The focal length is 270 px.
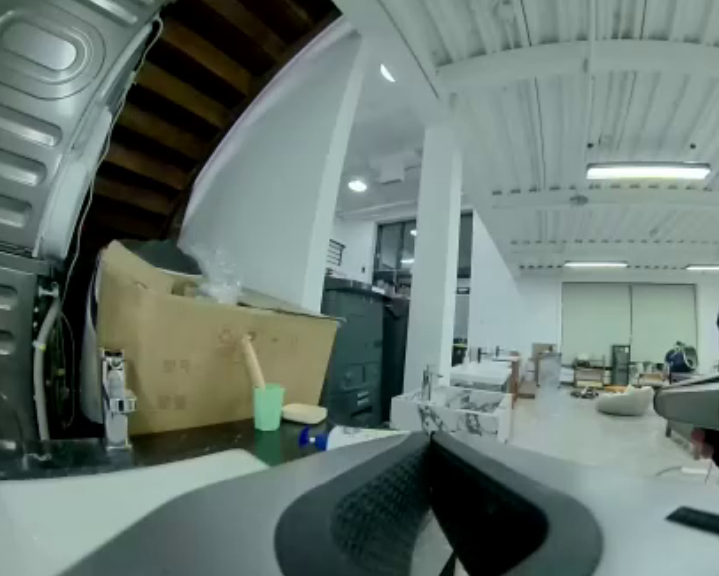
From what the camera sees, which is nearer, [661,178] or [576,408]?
[661,178]

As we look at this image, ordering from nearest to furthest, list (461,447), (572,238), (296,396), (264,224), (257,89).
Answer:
(461,447)
(296,396)
(264,224)
(257,89)
(572,238)

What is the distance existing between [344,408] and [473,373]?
116.9cm

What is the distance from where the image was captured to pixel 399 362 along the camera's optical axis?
5.895 feet

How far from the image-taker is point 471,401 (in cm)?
124.1

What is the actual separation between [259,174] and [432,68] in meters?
1.29

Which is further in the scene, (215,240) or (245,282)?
(215,240)

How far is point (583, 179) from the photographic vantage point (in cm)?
217.4

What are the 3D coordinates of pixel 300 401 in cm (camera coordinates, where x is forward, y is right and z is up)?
(74.8, -17.9, -32.1)

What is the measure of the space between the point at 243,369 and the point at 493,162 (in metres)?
2.88

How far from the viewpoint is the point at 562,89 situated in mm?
1347

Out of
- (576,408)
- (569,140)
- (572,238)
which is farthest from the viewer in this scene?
(572,238)

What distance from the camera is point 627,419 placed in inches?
85.73

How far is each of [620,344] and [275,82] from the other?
6565mm

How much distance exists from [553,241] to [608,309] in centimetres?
201.5

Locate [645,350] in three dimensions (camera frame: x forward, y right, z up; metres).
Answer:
(3.217, 5.378, -1.190)

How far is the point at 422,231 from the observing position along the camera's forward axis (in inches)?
68.42

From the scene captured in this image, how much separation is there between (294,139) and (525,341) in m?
5.12

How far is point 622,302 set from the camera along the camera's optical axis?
3.69 m

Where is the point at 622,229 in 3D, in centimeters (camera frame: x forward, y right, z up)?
(278.6, 389.1, 96.6)

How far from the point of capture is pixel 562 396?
11.867 ft

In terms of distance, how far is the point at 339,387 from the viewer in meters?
1.28
